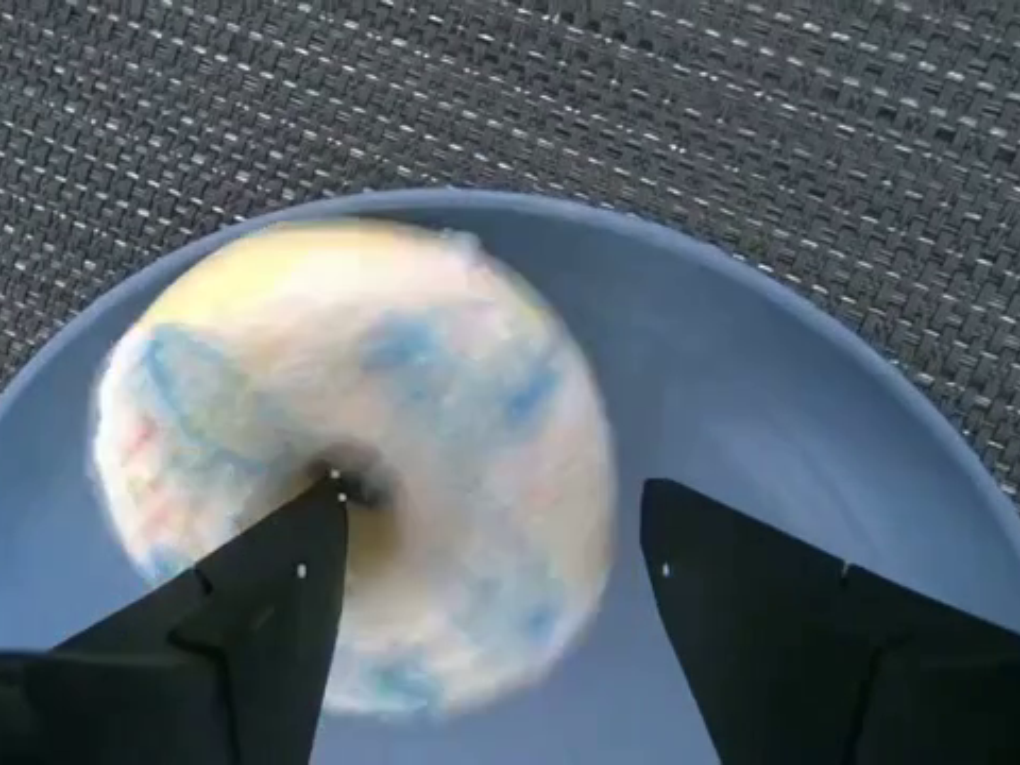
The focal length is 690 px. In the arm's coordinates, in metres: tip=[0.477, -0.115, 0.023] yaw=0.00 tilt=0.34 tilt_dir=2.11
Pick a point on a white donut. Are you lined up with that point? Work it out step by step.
White donut: pixel (364, 434)
Spot straight below the gripper: (496, 504)
Offset right in the image ≈ -0.018 m
Offset up in the image ≈ 0.013 m
Image right, in the arm's axes = (cos(yaw), sin(yaw)) = (cos(0.00), sin(0.00)) = (1.000, 0.000)
Image up, in the arm's axes = (-sin(yaw), cos(yaw)) = (0.000, 1.000)
Move = offset right * image right + offset up * image up = -0.018 * (1.000, 0.000) + 0.013 * (0.000, 1.000) = (-0.018, 0.013) m
Target = tip + move = (0.477, -0.115) + (-0.018, 0.013) = (0.459, -0.102) m
Distance to move = sqrt((-0.018)^2 + 0.013^2) = 0.022 m
Lined up (within 0.02 m)? 0.022 >= 0.02, so no
